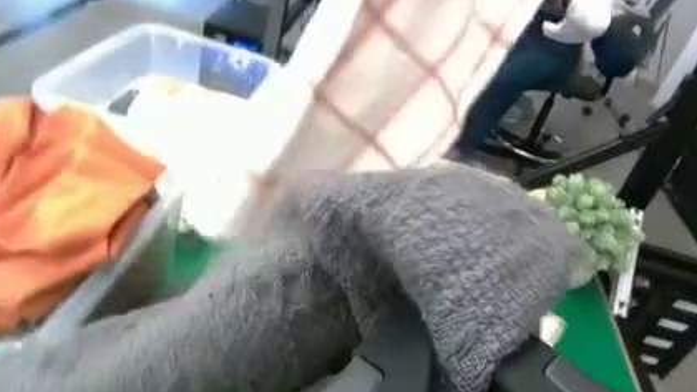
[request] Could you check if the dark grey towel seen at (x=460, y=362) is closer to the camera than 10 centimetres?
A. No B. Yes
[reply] B.
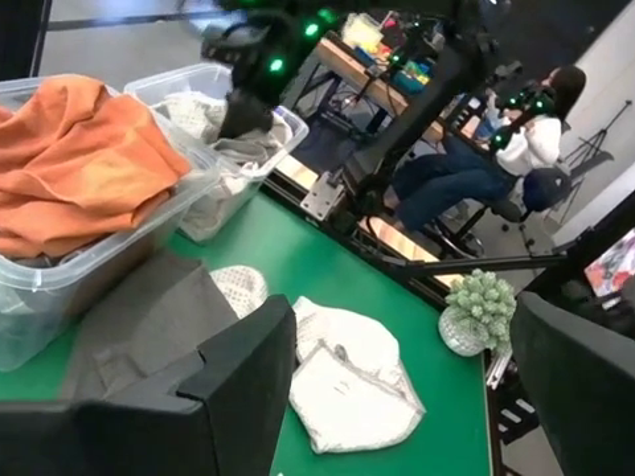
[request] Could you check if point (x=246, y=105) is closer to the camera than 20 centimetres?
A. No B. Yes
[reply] A.
